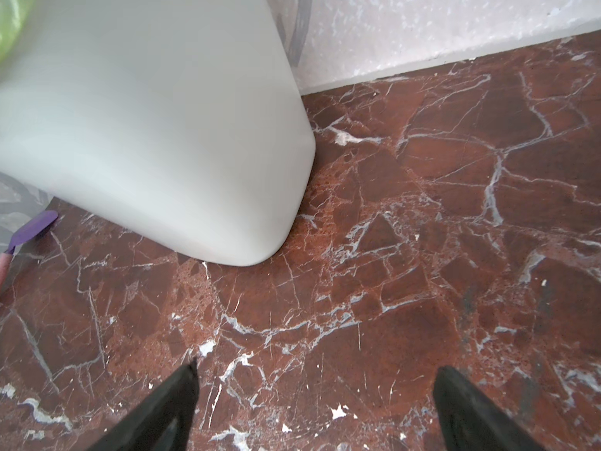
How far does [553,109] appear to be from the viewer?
26.0 centimetres

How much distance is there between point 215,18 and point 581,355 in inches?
12.97

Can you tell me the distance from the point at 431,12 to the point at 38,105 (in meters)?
0.420

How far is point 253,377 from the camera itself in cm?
26.2

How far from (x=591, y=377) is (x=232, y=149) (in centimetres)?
29.6

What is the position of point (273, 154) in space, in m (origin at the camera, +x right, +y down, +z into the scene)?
(-0.025, -0.063, 0.251)

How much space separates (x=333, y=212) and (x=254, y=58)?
166 millimetres

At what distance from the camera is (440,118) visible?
30.9 cm

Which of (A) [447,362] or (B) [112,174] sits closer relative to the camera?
(B) [112,174]

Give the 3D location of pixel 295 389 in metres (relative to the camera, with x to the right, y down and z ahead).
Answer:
(-0.004, 0.142, 0.242)

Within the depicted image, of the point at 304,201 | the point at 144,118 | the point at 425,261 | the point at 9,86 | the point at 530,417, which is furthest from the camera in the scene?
the point at 304,201

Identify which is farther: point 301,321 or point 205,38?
point 301,321

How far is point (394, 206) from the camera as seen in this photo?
28.3 cm

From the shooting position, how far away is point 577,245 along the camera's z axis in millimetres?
204

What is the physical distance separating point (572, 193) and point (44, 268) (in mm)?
767

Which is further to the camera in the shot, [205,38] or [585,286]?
[585,286]

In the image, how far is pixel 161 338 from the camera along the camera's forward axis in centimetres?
32.8

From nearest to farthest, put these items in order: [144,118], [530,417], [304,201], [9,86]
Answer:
[9,86] < [144,118] < [530,417] < [304,201]

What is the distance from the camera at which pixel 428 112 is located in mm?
320

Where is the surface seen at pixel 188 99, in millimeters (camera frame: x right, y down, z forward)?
(-68, -72, 164)

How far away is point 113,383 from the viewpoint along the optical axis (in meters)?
0.325

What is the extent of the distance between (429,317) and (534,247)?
105 millimetres

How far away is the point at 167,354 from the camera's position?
0.314m
